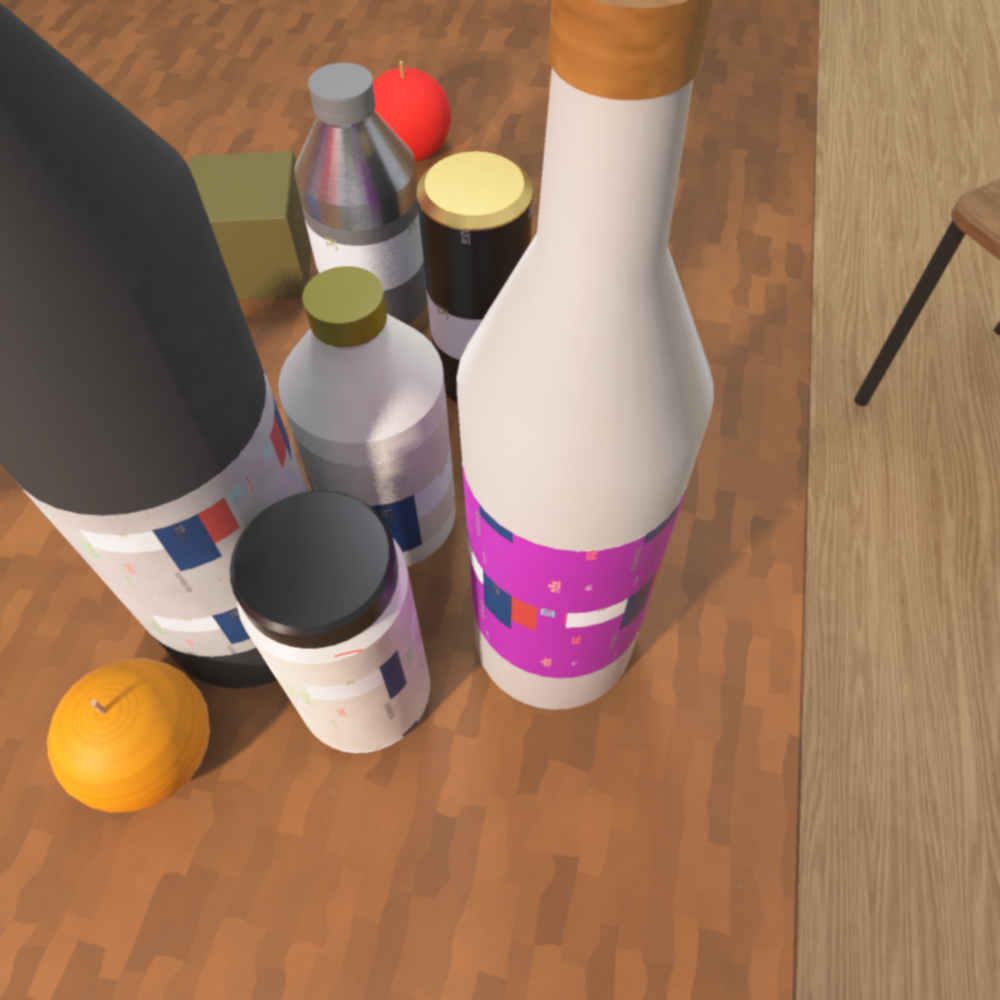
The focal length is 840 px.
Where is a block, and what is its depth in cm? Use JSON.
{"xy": [256, 221], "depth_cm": 47.8}
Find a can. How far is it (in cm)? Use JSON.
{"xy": [469, 245], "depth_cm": 37.7}
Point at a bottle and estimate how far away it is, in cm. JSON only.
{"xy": [371, 409], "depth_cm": 33.0}
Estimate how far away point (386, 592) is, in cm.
27.8
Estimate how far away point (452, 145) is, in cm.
61.2
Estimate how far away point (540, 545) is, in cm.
26.1
